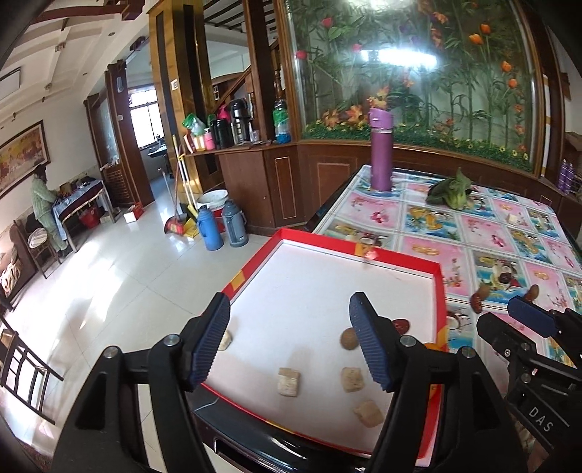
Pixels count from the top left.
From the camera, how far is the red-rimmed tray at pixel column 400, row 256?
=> About 29.9cm
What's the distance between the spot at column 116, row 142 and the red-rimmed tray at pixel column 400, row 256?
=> About 391.1cm
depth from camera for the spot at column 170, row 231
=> About 216.3cm
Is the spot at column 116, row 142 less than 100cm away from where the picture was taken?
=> Nope
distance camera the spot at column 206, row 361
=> About 7.4cm
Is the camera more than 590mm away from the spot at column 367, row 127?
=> Yep
